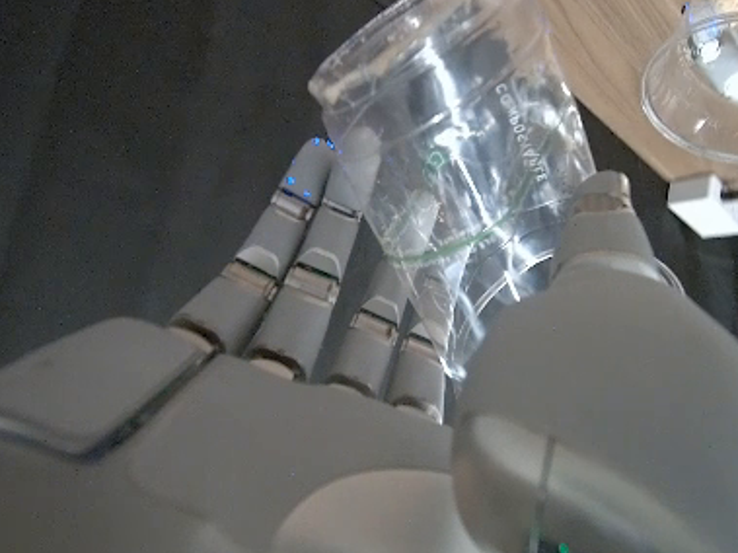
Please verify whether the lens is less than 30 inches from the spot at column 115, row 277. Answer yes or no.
yes
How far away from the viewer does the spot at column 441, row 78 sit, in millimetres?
94 millimetres
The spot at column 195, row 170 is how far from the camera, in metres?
0.415 metres
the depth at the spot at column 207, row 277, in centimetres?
41.6 centimetres
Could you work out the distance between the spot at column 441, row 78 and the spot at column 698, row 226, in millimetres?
928 millimetres
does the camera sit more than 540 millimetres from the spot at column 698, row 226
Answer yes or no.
yes
